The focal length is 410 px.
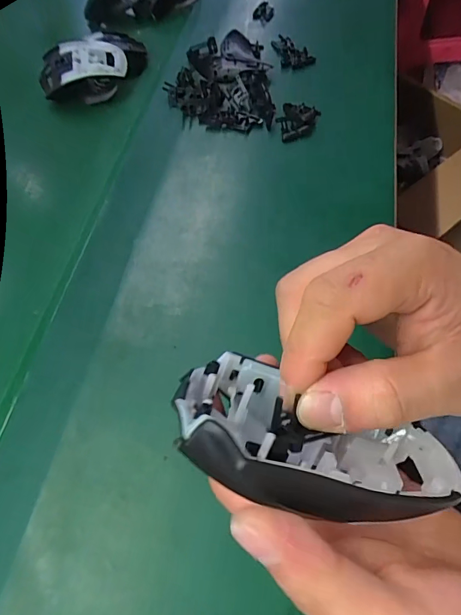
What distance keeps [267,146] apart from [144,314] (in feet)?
0.80

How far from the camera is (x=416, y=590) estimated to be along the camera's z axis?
0.442 ft

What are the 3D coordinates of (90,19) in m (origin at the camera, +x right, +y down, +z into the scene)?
(-0.204, -0.420, 0.602)

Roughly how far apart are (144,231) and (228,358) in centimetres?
25.4

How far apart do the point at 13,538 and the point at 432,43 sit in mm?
1697

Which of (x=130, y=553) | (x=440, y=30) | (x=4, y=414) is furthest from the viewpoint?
(x=440, y=30)

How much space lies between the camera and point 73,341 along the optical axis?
1.174 ft

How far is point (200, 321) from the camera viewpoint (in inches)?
14.35

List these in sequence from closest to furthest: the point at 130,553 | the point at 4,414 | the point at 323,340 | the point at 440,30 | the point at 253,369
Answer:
the point at 323,340 < the point at 253,369 < the point at 130,553 < the point at 4,414 < the point at 440,30

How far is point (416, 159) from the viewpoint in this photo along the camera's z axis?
3.887 feet

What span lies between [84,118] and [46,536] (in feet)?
1.52

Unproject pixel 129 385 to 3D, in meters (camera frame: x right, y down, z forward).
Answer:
(-0.082, 0.063, 0.335)

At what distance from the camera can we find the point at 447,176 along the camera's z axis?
100.5 centimetres

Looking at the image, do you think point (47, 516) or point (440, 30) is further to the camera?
point (440, 30)

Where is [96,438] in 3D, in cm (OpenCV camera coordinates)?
(-10.3, 10.0, 31.6)

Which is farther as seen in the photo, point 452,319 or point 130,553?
point 130,553

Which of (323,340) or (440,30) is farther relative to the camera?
(440,30)

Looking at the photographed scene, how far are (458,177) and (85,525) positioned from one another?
3.520 feet

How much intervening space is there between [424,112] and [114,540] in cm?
131.8

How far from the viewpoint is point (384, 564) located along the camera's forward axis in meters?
0.15

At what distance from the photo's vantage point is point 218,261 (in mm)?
394

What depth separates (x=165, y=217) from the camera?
1.376ft

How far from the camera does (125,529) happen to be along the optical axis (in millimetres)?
287
